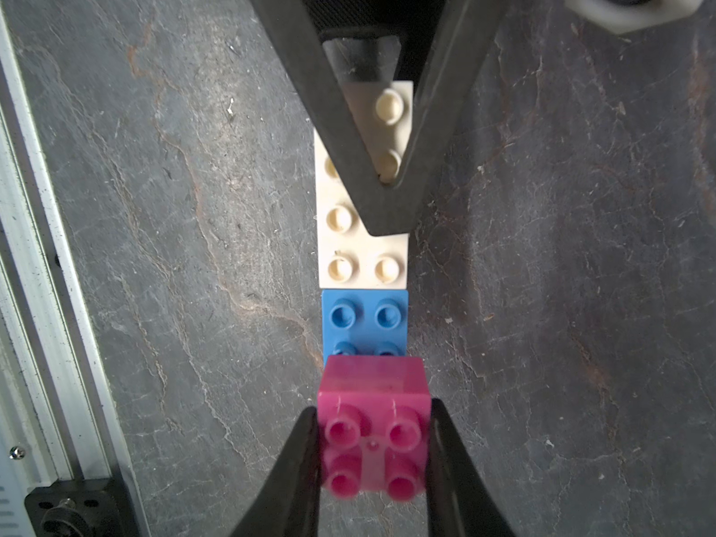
Out of point [461, 291] and point [445, 35], the one further from the camera is point [461, 291].
Out of point [337, 286] and point [467, 305], the one further from the camera is point [467, 305].
Out of point [440, 113] and point [539, 112], the one further from the camera is point [539, 112].
The distance from point [440, 113] to point [461, 291] is 0.128 meters.
Taking depth into account, point [337, 286] and point [467, 305] are 0.118 meters apart.
The z-distance from the camera to point [202, 169] is 0.176 meters.
Straight-line distance, point [445, 35] to point [202, 169]: 0.153 meters.
